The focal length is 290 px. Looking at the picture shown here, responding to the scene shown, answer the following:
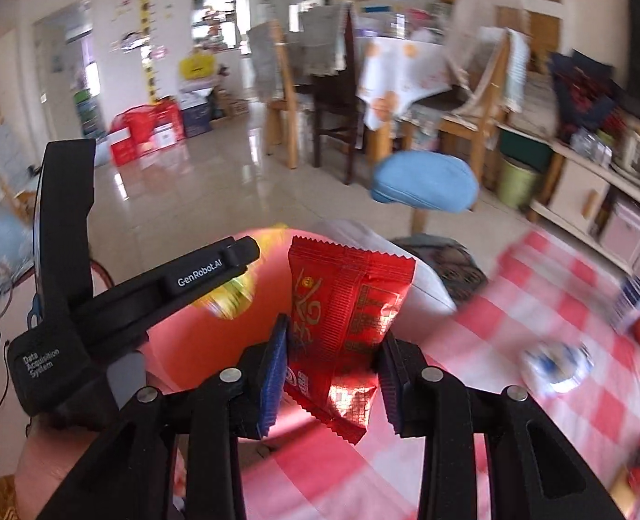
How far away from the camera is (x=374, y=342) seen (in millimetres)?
98

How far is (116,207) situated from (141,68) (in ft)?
5.735

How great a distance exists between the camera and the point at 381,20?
984 millimetres

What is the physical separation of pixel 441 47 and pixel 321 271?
4.426 feet

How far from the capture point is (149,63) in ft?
6.718

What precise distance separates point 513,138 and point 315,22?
1146 millimetres

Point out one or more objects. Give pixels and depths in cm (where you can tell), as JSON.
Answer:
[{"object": "wrapper", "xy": [231, 298]}, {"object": "red checked tablecloth", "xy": [523, 317], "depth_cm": 27.5}, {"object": "red snack packet", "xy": [350, 312], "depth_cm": 9.7}, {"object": "blue stool", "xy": [425, 181], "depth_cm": 59.7}, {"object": "dining table", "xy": [402, 69], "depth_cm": 98.9}, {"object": "bucket", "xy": [196, 350]}]

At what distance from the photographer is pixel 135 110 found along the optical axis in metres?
2.056

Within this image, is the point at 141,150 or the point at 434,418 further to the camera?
the point at 141,150

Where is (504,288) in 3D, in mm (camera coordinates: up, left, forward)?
(-39, -235, 312)

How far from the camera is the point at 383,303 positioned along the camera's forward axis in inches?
3.71

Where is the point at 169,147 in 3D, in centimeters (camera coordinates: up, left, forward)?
(108.8, 149.9, 238.6)

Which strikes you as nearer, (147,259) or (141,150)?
(147,259)

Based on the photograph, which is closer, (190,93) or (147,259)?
(147,259)

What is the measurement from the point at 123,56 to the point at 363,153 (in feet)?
8.826

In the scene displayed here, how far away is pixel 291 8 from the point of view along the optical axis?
3.412m

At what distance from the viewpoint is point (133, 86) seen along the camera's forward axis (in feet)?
6.800

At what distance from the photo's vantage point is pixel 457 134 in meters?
1.119
